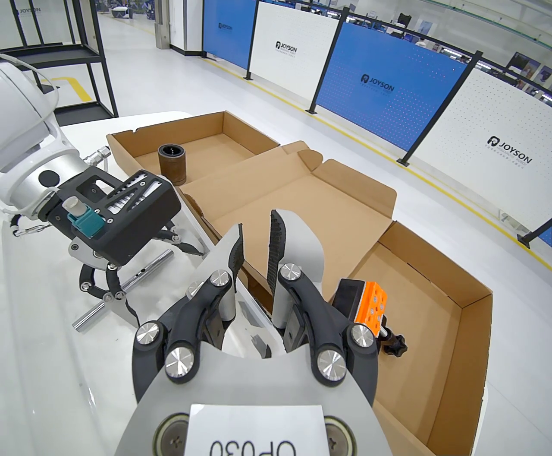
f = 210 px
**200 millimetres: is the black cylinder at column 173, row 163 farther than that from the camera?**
yes

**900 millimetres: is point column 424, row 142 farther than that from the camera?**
yes

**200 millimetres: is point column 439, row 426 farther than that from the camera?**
yes

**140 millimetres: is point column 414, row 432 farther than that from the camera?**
yes

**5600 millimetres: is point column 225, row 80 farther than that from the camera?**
no

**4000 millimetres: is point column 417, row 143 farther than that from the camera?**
no

